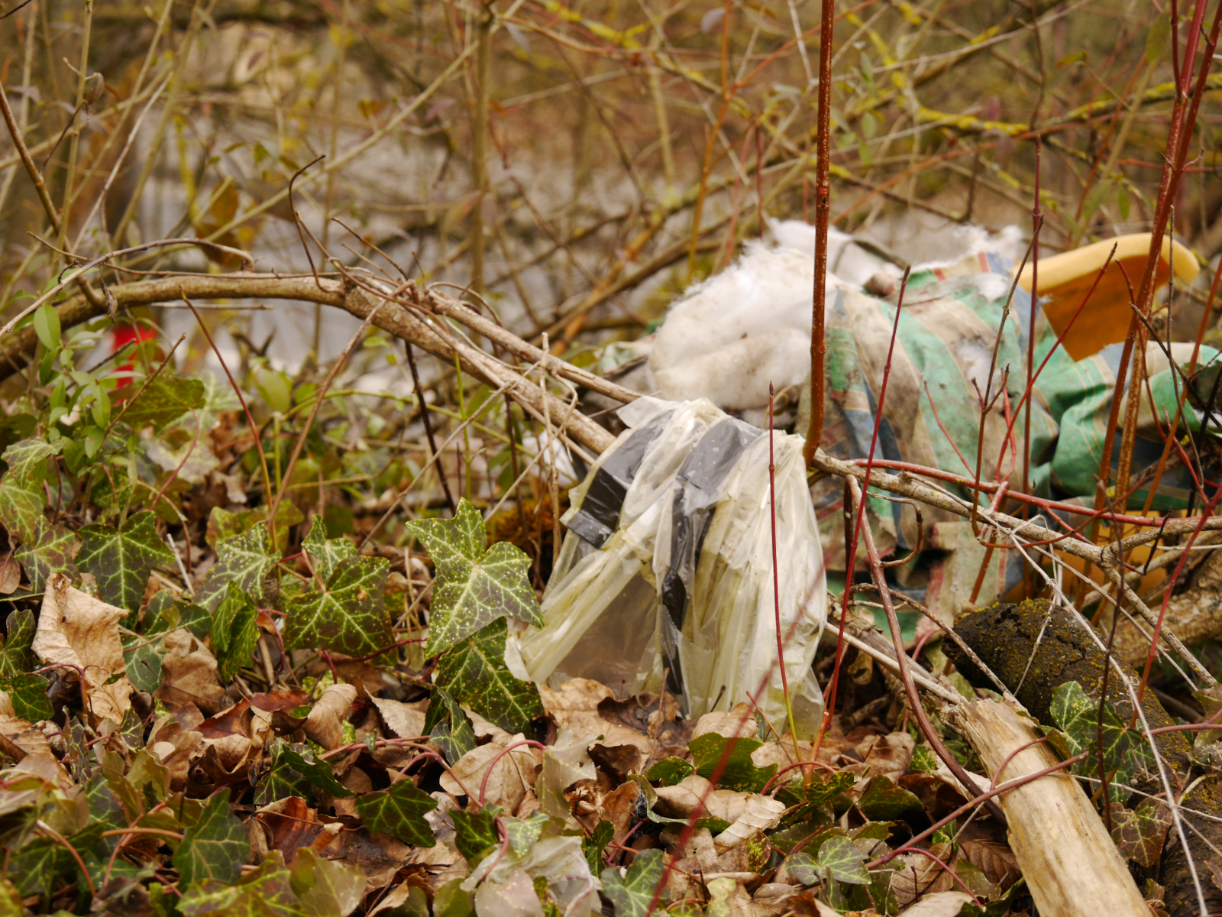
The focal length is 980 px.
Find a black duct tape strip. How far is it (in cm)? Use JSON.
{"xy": [699, 505], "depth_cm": 60.2}
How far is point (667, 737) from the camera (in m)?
0.60
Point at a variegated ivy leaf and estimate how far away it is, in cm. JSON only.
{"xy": [472, 578], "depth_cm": 59.1}
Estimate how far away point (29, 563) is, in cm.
60.9
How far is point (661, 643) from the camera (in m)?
0.63
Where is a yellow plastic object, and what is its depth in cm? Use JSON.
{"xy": [1109, 291], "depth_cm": 85.3}
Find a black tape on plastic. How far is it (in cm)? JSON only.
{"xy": [614, 484], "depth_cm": 62.0}
